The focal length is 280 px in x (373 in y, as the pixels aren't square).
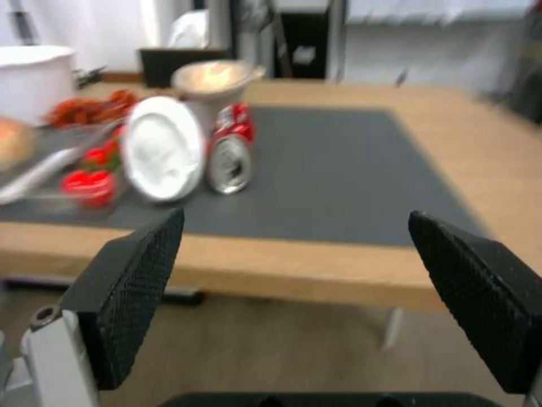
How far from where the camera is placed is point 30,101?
1.552 feet

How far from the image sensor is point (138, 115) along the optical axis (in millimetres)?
283

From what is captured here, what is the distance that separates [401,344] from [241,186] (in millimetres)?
1004

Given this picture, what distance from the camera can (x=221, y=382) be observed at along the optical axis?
961mm

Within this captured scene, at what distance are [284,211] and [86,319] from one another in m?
0.257

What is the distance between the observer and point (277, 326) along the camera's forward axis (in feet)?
3.710

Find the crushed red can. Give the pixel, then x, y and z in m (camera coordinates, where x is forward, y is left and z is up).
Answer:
[232,147], at (0.317, 0.046, 0.051)

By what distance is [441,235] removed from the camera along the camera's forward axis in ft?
0.322

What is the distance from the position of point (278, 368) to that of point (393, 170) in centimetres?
80.0

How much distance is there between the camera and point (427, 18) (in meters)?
2.273

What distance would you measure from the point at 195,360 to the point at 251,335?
0.222 meters

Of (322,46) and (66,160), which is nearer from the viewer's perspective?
(66,160)

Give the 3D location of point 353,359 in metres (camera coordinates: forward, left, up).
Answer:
(1.026, -0.304, -0.429)

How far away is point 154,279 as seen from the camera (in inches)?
3.57

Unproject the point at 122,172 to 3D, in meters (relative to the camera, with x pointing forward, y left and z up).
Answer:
(0.338, 0.186, 0.032)

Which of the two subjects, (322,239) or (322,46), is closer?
(322,239)

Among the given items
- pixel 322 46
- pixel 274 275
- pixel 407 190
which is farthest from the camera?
pixel 322 46

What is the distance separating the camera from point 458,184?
35.1cm
